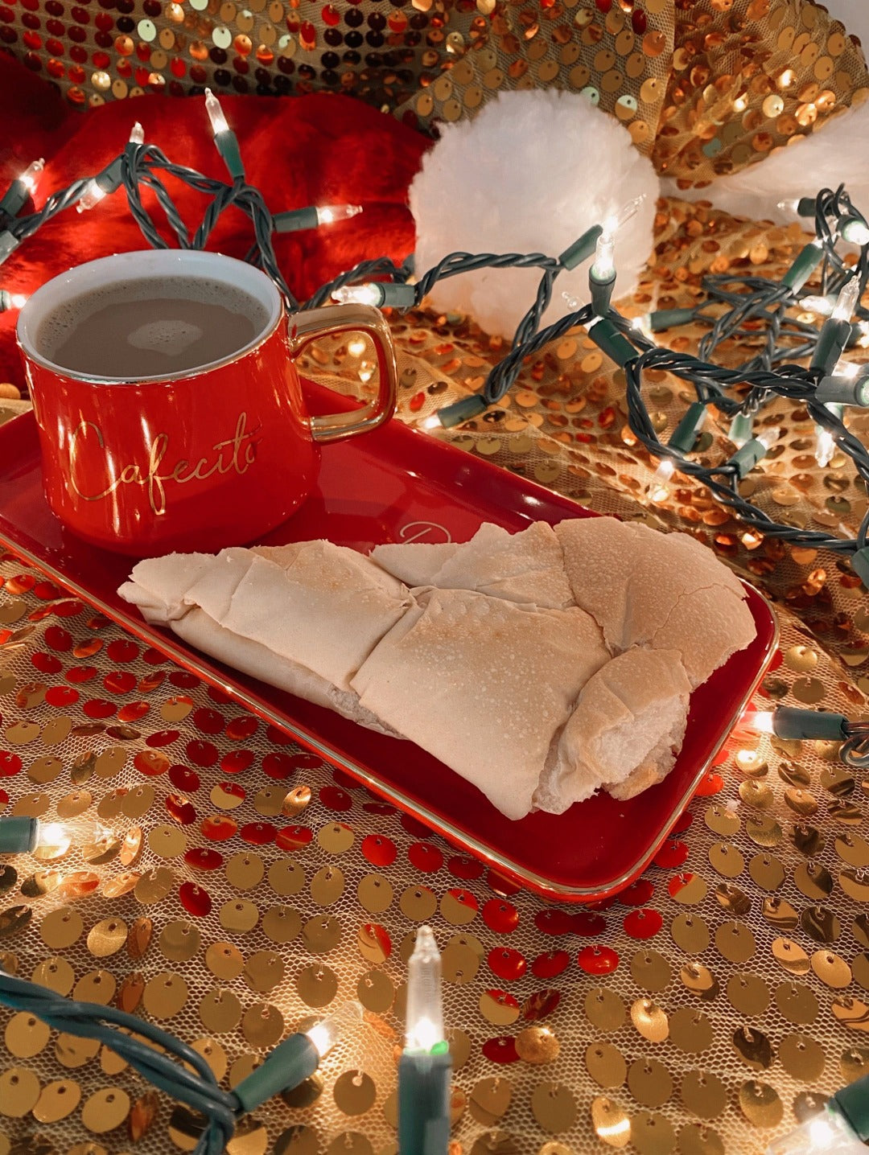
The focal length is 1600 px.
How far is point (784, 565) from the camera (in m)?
0.572
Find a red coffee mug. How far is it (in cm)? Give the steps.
Location: (187, 419)
Opposite edges: (42, 454), (395, 371)
Size in pixels = sqrt((395 - 42)**2 + (454 - 371)**2) = 363 px
Real size ~ 11.4 cm
Distance from the camera = focal length * real size / size in pixels = 1600 * 11.4 / 363 = 50.2 cm
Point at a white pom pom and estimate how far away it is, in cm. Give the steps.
Location: (529, 203)
Opposite edges: (418, 272), (630, 137)
Size in pixels = sqrt((630 - 418)**2 + (272 - 137)**2) = 251 px
Real size ~ 9.7 cm
Distance from the camera = focal length * real size / size in pixels = 1600 * 9.7 / 251 = 61.8 cm
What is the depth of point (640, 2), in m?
0.628
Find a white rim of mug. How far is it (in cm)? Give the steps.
Location: (147, 272)
Opposite edges: (20, 318), (276, 288)
Size in pixels = sqrt((276 - 20)**2 + (318 - 288)**2) = 258 px
Real size ~ 8.4 cm
Distance from the camera = focal length * real size / size in pixels = 1600 * 8.4 / 258 = 52.1 cm
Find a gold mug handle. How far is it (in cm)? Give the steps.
Location: (384, 362)
Opposite edges: (336, 305), (365, 432)
Size in pixels = sqrt((365 - 336)**2 + (432 - 305)**2) = 130 px
Real size ~ 4.3 cm
Distance from the camera = focal length * real size / size in pixels = 1600 * 4.3 / 130 = 52.9 cm
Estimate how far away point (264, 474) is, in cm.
51.6
